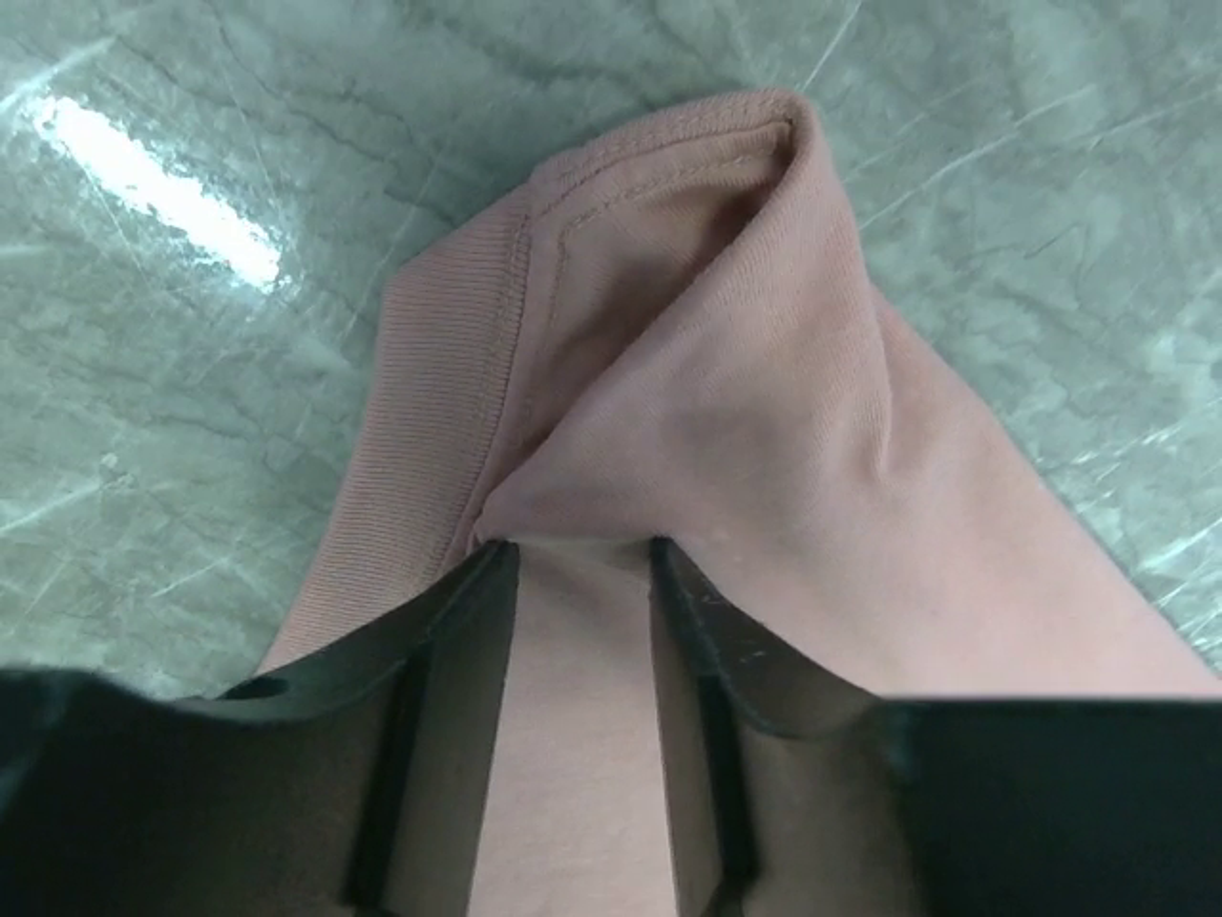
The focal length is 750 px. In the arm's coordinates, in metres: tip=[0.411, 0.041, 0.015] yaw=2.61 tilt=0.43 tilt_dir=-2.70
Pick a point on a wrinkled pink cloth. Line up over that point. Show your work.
Wrinkled pink cloth: at (655, 344)
Going straight down, the gripper lands at: (575, 542)
Gap right in the image ≈ 0.015 m
Gap up in the image ≈ 0.042 m
Image right, in the arm's axes = (cos(yaw), sin(yaw)) = (cos(2.61), sin(2.61)) = (-0.862, 0.507)
Image up, in the arm's axes = (-sin(yaw), cos(yaw)) = (-0.507, -0.862)
Move = gap right * image right + gap up * image up = 0.015 * (-0.862, 0.507) + 0.042 * (-0.507, -0.862) = (-0.034, -0.029) m
Goal = tip + move = (0.411, 0.041) + (-0.034, -0.029) = (0.377, 0.012) m
Length of the move = sqrt((-0.034)^2 + (-0.029)^2) = 0.045 m
Lined up already (within 0.02 m)? 0.045 >= 0.02, so no
